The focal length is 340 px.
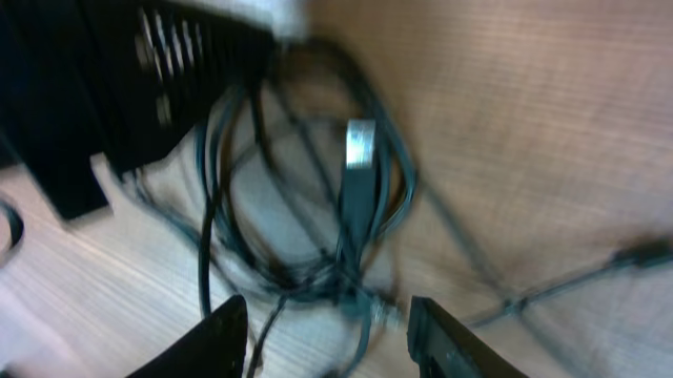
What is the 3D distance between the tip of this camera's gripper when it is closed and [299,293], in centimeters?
9.8

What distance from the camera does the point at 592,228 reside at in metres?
0.125

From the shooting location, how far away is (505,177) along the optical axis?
13.4 cm

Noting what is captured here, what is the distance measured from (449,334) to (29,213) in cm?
37.7

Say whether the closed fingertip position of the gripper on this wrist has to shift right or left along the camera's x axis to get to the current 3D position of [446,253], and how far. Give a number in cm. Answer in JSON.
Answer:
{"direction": "right", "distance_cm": 5.0}

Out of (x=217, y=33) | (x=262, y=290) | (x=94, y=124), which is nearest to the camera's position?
(x=94, y=124)

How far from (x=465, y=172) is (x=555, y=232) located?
40 mm

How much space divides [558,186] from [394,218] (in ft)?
0.215

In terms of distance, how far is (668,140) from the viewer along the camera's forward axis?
11.2cm

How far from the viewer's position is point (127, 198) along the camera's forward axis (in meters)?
0.239

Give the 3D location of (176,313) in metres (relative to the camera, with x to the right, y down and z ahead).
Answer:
(-0.110, 0.088, 0.238)

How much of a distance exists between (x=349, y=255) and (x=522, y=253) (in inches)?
2.94

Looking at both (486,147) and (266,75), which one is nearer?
(486,147)

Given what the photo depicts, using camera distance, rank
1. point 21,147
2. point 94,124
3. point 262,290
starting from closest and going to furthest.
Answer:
point 21,147 < point 94,124 < point 262,290

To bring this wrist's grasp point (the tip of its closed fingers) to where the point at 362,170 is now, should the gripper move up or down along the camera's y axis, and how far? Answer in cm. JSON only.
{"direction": "up", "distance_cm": 4.3}

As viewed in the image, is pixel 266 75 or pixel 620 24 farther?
pixel 266 75

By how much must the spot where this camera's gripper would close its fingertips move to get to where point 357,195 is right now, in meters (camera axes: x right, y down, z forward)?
(0.011, -0.031, 0.060)

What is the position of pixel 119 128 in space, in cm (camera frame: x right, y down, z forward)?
(-7.1, -2.0, 11.2)

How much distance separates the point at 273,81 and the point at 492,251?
5.07 inches

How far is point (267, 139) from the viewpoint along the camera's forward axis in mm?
179

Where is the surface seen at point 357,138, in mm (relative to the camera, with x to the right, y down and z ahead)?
(11, -22, 151)

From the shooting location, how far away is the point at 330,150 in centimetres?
16.5

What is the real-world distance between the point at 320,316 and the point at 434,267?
7.0cm

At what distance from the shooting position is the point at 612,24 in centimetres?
11.3

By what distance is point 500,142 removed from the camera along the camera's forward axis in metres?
0.133

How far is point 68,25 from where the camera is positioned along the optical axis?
0.084m
